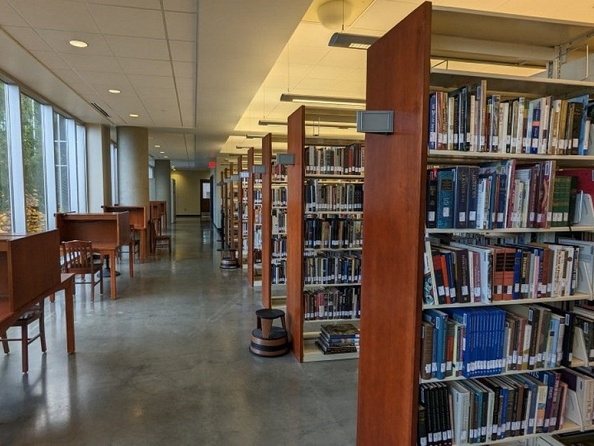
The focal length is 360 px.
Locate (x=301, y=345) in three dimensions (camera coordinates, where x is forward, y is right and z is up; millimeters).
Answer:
(3458, 36, -1167)

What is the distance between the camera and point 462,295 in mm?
1894

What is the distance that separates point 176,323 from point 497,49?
4.06 m

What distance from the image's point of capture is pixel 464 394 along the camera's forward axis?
1.93m

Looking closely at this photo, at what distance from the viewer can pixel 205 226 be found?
1621 cm

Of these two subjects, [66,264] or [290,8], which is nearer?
[290,8]

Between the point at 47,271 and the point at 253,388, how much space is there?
1956 millimetres

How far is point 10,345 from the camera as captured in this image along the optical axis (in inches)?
138

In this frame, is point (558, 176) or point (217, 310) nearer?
point (558, 176)

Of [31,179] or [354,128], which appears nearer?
[31,179]

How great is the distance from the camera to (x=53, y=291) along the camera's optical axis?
2912 millimetres

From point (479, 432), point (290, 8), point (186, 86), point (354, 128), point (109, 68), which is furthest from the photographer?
point (354, 128)

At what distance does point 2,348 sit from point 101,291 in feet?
6.40

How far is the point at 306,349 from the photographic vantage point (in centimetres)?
365

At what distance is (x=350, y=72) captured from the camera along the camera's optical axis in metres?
5.38

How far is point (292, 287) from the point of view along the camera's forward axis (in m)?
3.66

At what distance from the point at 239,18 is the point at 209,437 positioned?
318 centimetres

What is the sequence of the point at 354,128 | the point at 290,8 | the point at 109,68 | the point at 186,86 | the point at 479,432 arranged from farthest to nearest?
the point at 354,128 → the point at 186,86 → the point at 109,68 → the point at 290,8 → the point at 479,432

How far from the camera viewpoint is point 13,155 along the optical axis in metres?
4.87

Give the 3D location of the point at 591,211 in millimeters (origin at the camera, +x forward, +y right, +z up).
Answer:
(2065, 1567, 63)

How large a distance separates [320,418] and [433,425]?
94cm

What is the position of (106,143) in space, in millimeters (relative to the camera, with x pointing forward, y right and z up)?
(8122, -4481, 1873)

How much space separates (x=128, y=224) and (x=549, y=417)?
6351 millimetres
